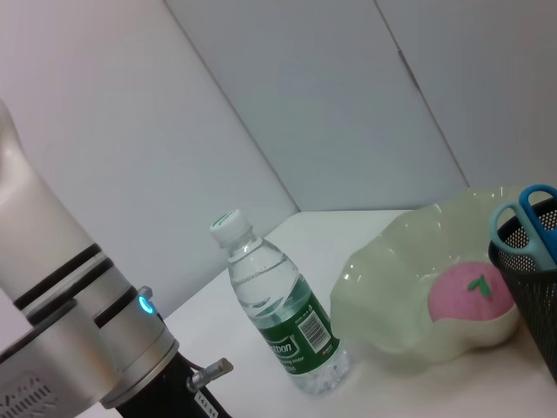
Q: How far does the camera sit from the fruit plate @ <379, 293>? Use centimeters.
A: 51.5 cm or so.
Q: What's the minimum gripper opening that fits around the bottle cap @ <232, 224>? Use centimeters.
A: About 3.0 cm, judging by the image.
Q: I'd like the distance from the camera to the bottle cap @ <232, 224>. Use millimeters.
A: The depth is 432 mm.
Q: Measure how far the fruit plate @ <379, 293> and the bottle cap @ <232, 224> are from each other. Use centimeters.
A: They're about 17.4 cm apart.
